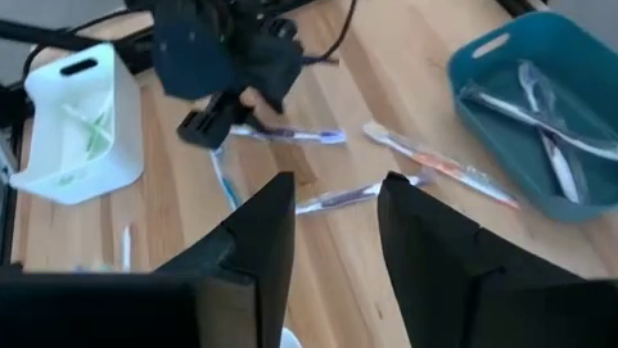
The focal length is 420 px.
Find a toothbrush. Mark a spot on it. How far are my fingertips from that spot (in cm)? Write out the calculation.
Where the fingertips would meet: at (338, 190), depth ≈ 10.9 cm
Toothbrush: at (422, 154), depth ≈ 47.4 cm
Ahead = object depth - fingertip depth = 47.4 - 10.9 = 36.5 cm
Right of the fingertips ≈ 13.0 cm
Down from the fingertips ≈ 2.2 cm
Straight-line distance = √(ahead² + right² + down²) = √(36.5² + 13.0² + 2.2²) = 38.8 cm
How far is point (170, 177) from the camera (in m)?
0.54
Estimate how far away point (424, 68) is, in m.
0.54
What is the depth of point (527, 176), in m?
0.39
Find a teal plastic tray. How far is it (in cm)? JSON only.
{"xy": [616, 105], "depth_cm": 41.8}
